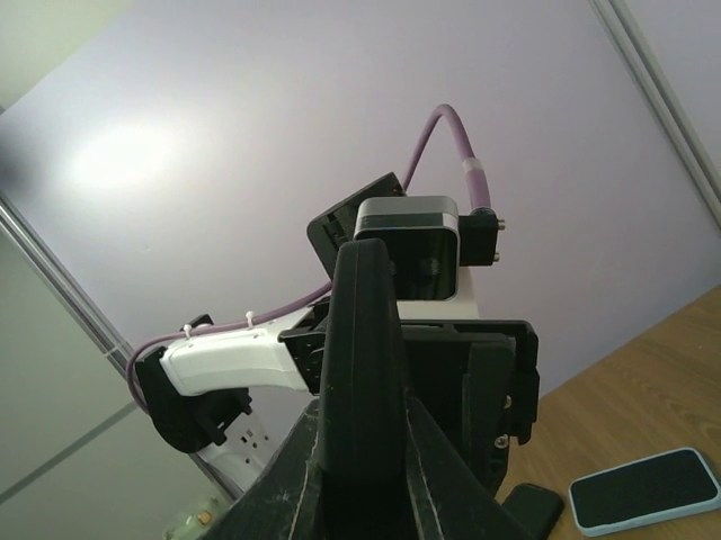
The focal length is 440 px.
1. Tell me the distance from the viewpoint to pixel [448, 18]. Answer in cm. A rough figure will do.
Somewhere near 71 centimeters.
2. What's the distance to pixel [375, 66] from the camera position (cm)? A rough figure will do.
I'd estimate 72 centimeters.
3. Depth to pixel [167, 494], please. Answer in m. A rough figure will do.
Around 0.90 meters.
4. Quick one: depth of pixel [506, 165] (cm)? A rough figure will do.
Maybe 75 centimeters.
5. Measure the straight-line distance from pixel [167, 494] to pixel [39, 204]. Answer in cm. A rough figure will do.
About 61 centimeters, straight-line.
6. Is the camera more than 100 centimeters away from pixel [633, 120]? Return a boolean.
False
